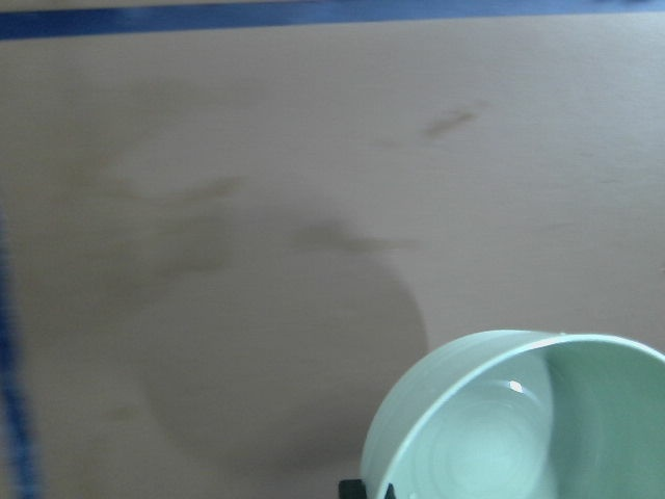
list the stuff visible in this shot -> A pale green cup, a stained greyish-beige surface, blue strips along its edges, and a small bit of something black at the bottom edge.
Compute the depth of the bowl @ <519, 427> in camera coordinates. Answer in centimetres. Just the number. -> 19.3
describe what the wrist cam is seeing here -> A pale green cup, partly cut off at the lower right, is seen close up against a blurry greyish-beige surface with brownish marks and blue strips along its top and left edges.
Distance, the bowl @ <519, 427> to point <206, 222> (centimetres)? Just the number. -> 15.3
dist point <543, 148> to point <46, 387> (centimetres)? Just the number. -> 25.4
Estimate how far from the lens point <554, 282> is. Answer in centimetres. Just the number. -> 25.8
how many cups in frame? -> There is one cup.
